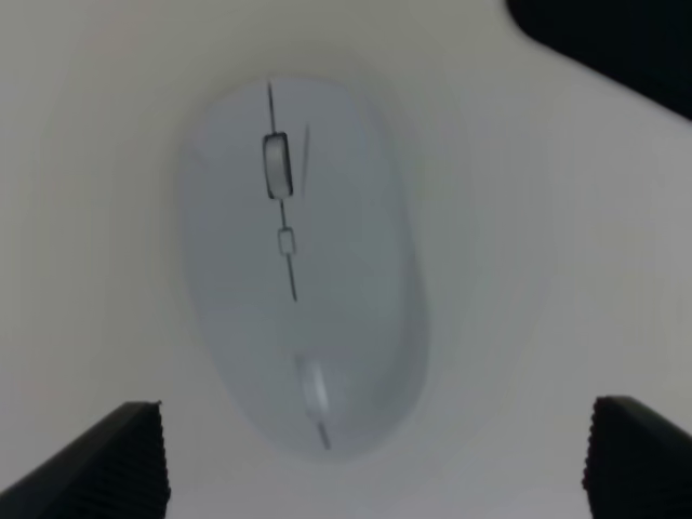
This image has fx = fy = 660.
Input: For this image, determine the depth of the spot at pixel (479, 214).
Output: 17.4 centimetres
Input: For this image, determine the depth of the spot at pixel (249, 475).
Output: 18.7 centimetres
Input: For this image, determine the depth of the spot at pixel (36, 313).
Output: 18.8 centimetres
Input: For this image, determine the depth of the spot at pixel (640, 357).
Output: 17.2 centimetres
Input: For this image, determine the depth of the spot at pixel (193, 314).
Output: 18.3 centimetres
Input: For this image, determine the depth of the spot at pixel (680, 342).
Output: 17.1 centimetres
